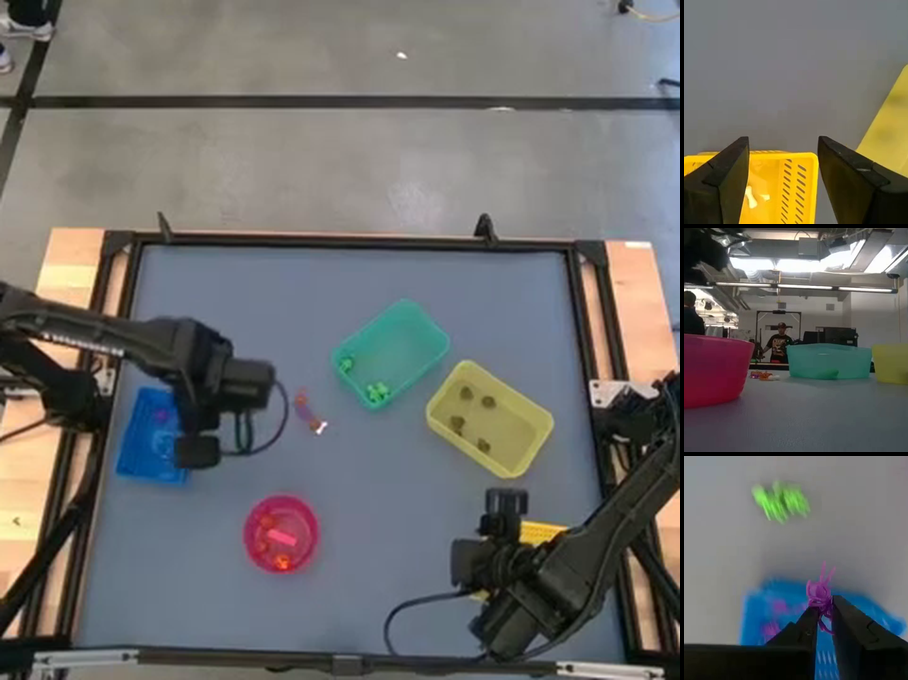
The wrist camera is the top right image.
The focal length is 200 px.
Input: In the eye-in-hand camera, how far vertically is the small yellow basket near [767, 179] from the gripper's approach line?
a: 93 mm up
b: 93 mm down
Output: b
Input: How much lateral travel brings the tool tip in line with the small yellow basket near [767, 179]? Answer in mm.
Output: 10 mm to the left
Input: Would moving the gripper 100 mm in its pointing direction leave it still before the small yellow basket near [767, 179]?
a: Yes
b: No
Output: b
